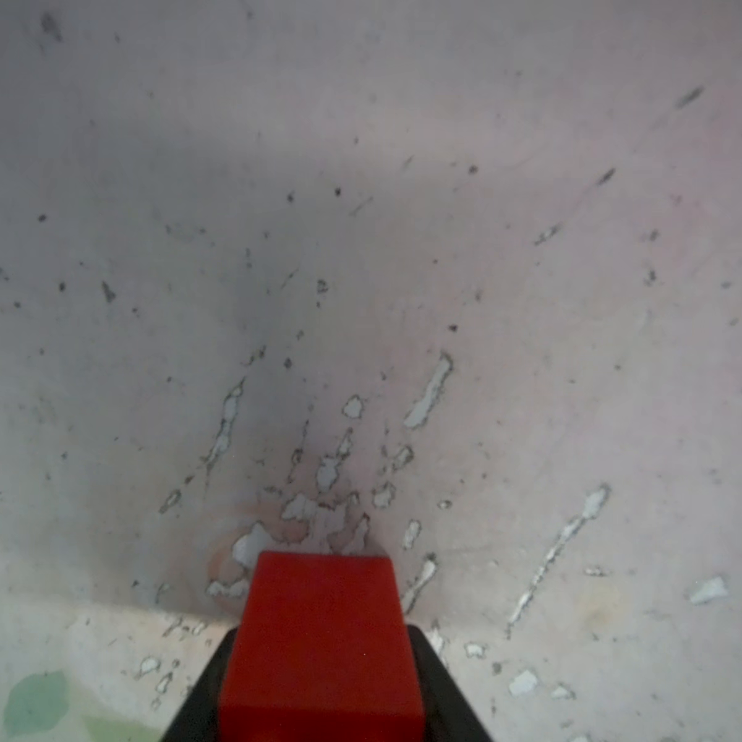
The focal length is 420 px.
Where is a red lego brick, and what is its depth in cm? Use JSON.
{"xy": [319, 675], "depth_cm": 6.9}
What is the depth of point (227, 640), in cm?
8.7
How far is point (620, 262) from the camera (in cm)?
8.0
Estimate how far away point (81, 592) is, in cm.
10.4
